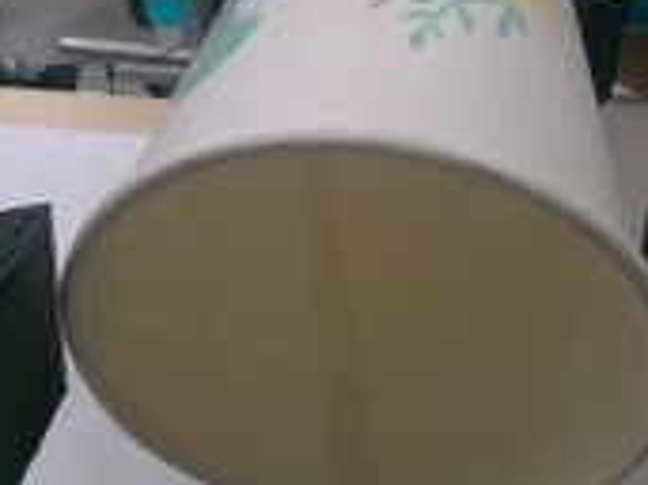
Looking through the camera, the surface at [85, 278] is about 0.08 m away.
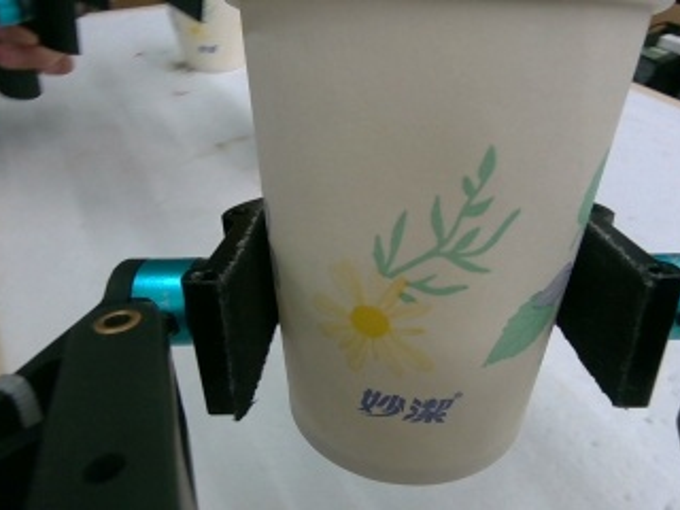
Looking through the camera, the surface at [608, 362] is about 0.08 m away.
